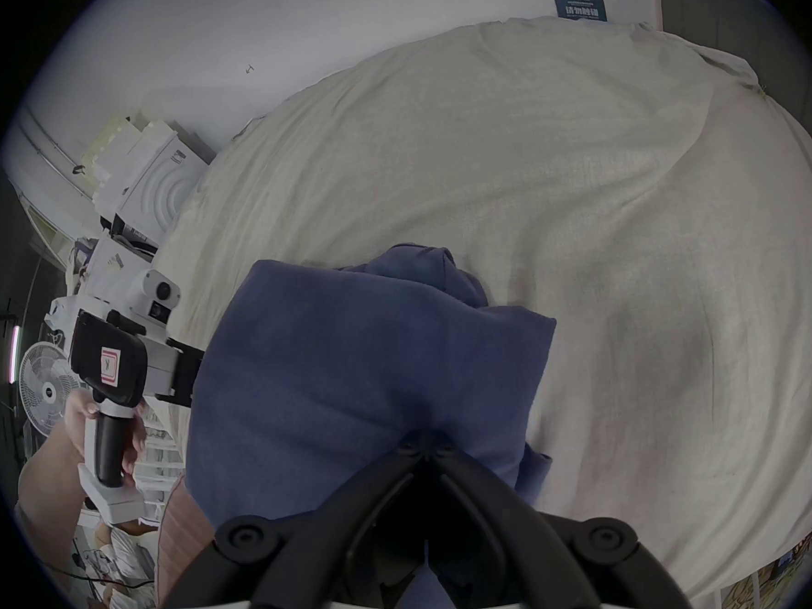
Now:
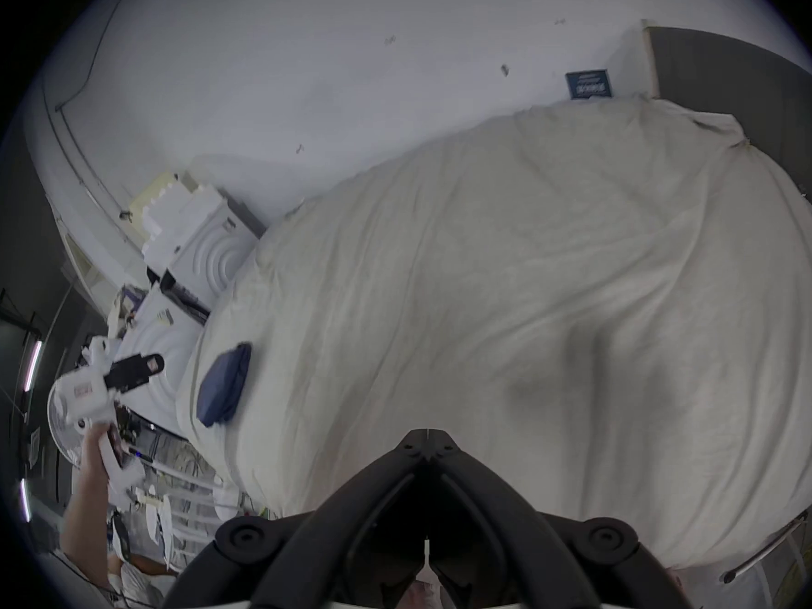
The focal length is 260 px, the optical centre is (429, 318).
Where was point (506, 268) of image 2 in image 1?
[408, 145]
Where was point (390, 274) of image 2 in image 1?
[286, 173]
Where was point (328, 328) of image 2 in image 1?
[221, 244]
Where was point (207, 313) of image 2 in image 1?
[155, 250]
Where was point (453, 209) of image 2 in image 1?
[374, 97]
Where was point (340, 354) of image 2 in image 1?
[221, 270]
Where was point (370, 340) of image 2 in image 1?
[246, 250]
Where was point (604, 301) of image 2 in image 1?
[544, 181]
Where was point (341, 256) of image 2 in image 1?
[255, 166]
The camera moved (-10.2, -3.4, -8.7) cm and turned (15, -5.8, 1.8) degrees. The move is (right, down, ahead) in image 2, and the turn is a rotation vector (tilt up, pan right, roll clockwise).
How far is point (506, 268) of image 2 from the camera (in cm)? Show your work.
Same point in image 1: (408, 145)
Lens distortion: too large to triangulate
Depth by eye ≈ 32.9 cm
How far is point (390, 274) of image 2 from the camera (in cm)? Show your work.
Same point in image 1: (286, 173)
Lens distortion: too large to triangulate
Depth by eye ≈ 42.9 cm
